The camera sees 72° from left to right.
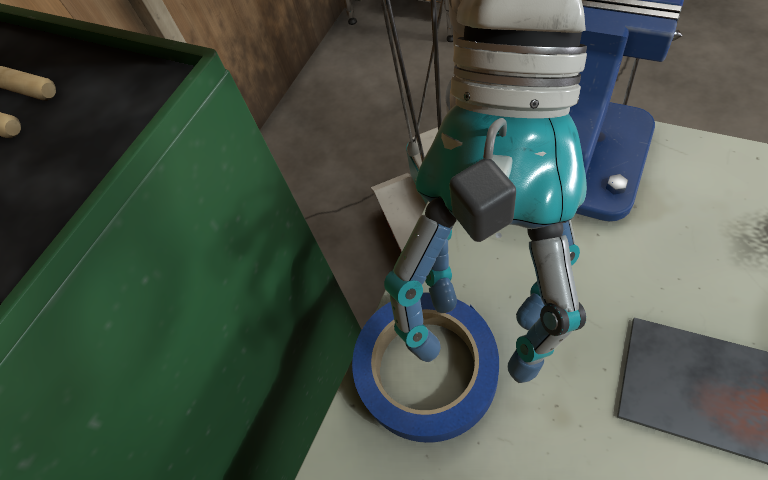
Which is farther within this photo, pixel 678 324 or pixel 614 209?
pixel 614 209

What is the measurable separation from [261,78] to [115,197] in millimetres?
1389

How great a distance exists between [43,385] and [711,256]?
1.591 feet

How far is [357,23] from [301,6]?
0.810ft

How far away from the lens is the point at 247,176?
1.331ft

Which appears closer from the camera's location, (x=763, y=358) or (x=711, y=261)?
(x=763, y=358)

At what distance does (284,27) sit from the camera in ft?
5.320

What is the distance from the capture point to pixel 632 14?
0.420 m

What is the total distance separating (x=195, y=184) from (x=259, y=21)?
1.312m

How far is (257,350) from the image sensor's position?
49.9 cm

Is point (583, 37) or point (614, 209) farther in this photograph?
point (614, 209)

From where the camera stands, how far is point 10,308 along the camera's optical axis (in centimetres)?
26.2

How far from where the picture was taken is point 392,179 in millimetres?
1365

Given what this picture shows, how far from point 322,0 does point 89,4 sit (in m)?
0.880

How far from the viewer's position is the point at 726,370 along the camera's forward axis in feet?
1.277

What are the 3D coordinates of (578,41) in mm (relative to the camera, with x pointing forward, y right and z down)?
(234, 86, -87)

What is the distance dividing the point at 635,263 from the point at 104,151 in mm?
406

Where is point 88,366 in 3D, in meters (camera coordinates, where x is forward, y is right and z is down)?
(0.317, -0.176, 0.075)

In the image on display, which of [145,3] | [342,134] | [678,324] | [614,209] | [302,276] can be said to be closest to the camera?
[678,324]

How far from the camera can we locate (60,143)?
0.331 meters

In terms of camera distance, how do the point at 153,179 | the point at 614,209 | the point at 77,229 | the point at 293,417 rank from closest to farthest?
the point at 77,229 < the point at 153,179 < the point at 614,209 < the point at 293,417

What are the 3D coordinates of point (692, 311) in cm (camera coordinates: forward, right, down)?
(42.0, 24.3, 5.6)

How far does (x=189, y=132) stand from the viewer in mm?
337
